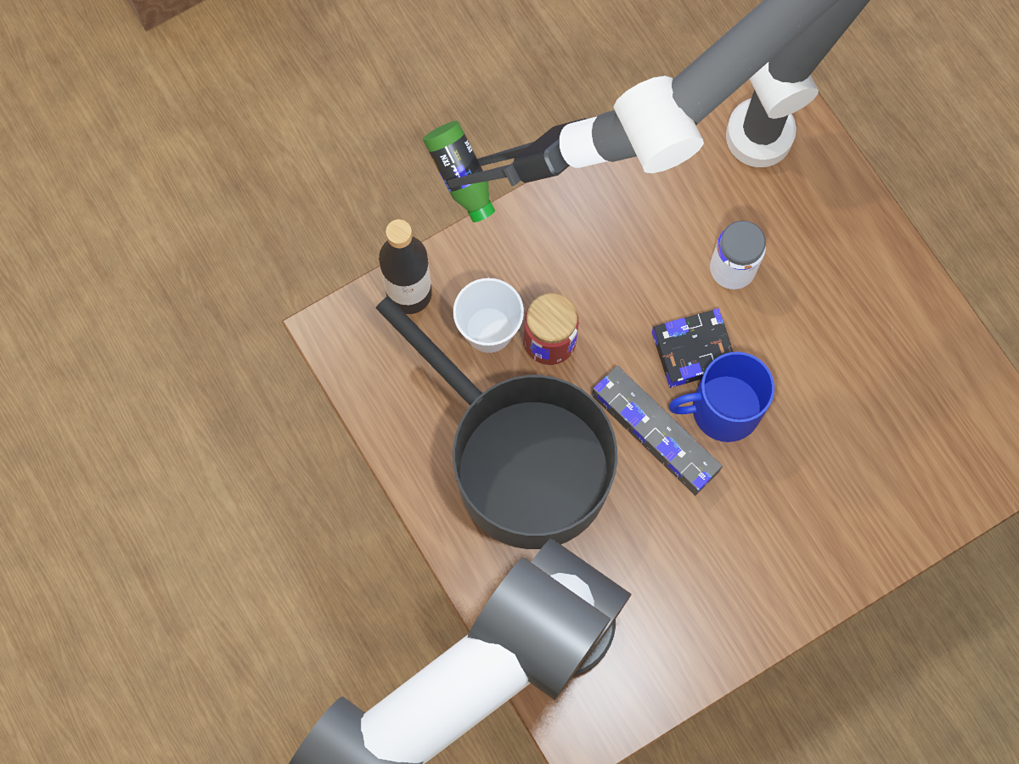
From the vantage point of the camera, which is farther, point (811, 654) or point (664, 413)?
point (811, 654)

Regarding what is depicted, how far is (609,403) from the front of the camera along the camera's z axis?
2.156 metres

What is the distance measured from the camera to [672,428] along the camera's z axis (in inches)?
84.57

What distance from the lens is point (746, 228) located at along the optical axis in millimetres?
2145

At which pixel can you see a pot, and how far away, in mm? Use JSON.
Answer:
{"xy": [524, 450], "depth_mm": 2174}

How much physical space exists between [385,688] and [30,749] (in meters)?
0.599

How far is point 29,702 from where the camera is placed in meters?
2.863

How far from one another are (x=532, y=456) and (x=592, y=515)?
0.485 ft

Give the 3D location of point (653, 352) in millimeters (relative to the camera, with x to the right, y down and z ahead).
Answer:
(187, -38, 2213)

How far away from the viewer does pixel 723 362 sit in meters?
2.131

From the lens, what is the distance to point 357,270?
306.5 cm

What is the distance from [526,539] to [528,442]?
0.160 meters

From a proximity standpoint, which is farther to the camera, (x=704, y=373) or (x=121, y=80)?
(x=121, y=80)

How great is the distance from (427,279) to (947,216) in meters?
1.318

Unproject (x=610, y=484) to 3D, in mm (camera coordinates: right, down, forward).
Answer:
(121, 123, 2050)

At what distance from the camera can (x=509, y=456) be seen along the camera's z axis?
2172mm

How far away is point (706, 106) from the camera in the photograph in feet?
5.717

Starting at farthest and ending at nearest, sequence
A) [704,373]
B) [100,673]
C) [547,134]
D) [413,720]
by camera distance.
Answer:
[100,673], [704,373], [547,134], [413,720]
